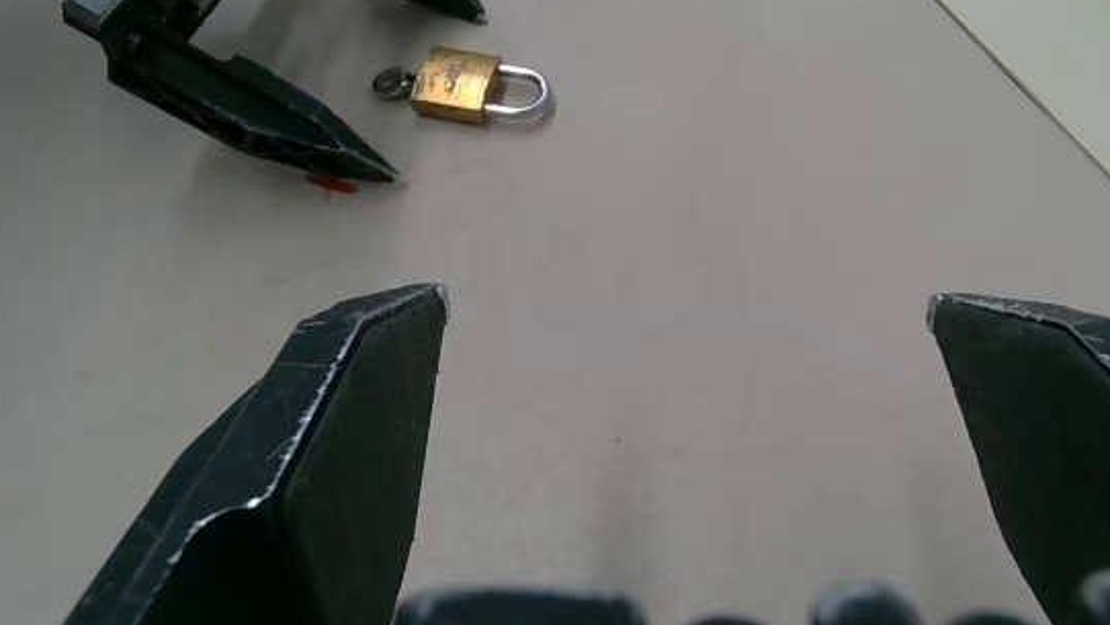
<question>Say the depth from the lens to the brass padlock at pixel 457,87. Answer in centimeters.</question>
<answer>It's roughly 25.0 centimeters from the lens.</answer>
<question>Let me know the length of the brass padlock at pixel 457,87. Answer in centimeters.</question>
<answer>It's 5.6 centimeters long.</answer>
